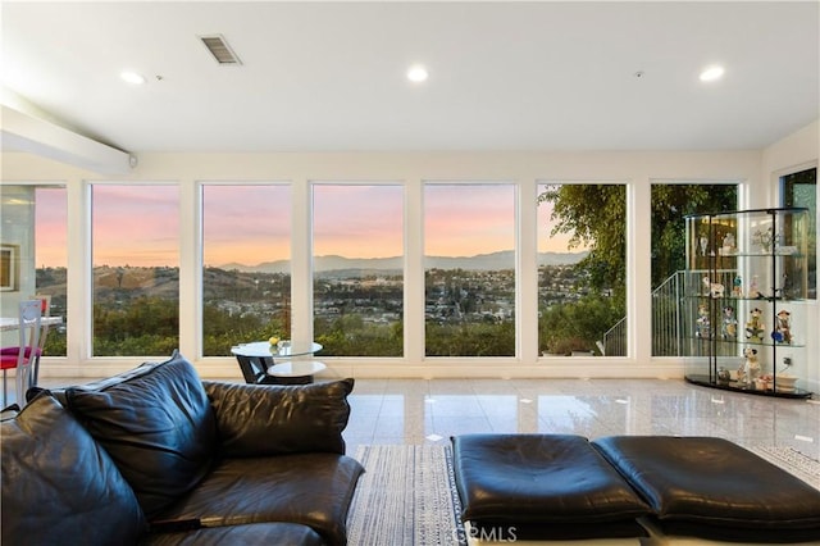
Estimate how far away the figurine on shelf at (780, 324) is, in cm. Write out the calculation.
Endpoints: (782, 309), (782, 343)
Real size ≈ 35.8 cm
Size in the image = 343 - 309 = 34 px
Focal length ≈ 430 px
Distance = focal length · real size / size in the image = 430 · 35.8 / 34 = 452.8 cm
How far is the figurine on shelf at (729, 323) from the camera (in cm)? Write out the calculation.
Endpoints: (730, 305), (729, 340)
Real size ≈ 39.5 cm
Size in the image = √((730 - 729)² + (340 - 305)²) = 35 px
Distance = focal length · real size / size in the image = 430 · 39.5 / 35 = 485.3 cm
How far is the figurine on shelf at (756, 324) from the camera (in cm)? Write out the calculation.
Endpoints: (756, 307), (755, 340)
Real size ≈ 36.6 cm
Size in the image = √((756 - 755)² + (340 - 307)²) = 33 px
Distance = focal length · real size / size in the image = 430 · 36.6 / 33 = 476.9 cm
